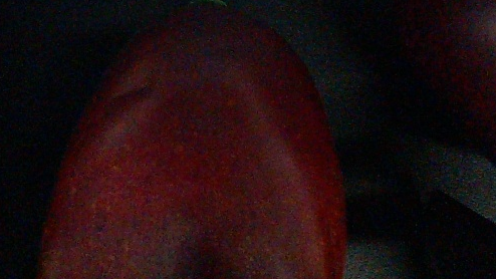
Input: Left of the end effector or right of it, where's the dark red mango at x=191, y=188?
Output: left
